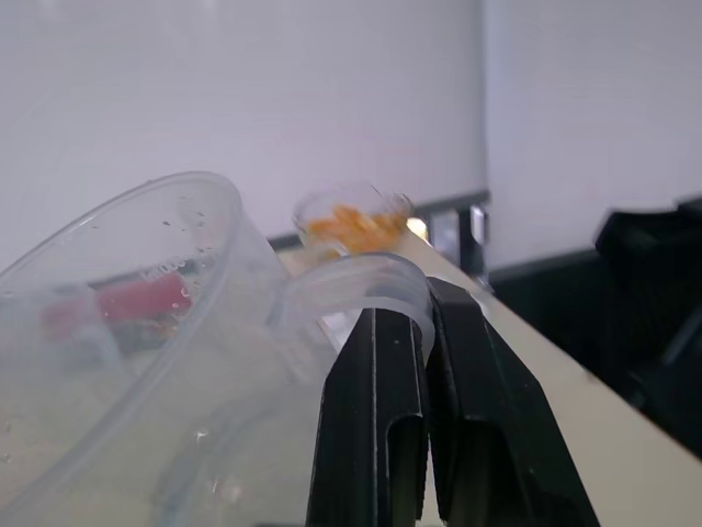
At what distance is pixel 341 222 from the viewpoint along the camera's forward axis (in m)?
0.542

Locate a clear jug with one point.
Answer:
(142, 318)

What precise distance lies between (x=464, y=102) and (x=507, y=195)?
194mm

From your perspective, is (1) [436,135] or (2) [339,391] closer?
(2) [339,391]

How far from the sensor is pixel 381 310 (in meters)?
0.078

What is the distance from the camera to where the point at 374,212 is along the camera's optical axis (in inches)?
22.23

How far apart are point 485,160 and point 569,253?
240 mm

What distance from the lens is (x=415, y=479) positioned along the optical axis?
0.209 feet

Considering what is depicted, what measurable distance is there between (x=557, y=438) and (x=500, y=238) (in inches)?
34.16

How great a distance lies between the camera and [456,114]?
0.816m

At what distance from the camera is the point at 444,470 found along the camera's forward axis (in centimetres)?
6.5

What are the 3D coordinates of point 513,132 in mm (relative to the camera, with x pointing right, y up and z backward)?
(302, 239, -781)

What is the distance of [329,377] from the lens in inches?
2.67

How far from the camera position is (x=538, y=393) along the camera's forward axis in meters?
0.064

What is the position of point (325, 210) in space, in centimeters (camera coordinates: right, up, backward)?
(-2.9, 7.2, -57.5)

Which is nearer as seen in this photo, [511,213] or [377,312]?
[377,312]
